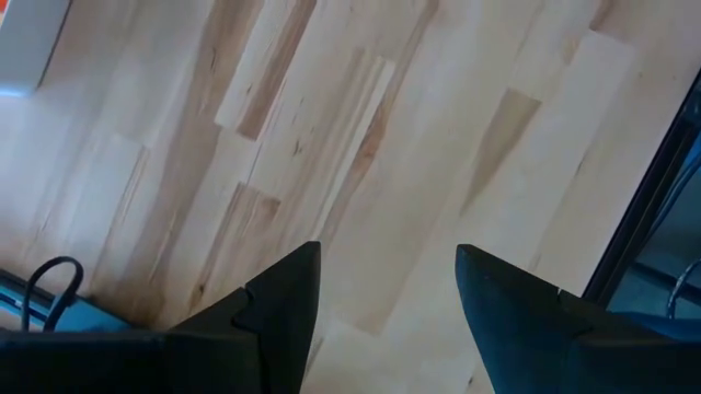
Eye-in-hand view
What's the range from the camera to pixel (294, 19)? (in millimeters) The camera is 316 mm from pixel (294, 19).
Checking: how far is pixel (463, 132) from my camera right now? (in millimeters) That's 309 mm.
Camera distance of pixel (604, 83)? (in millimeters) Roughly 298 mm from the viewpoint.
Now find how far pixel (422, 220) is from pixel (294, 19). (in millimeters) They're about 214 mm apart.
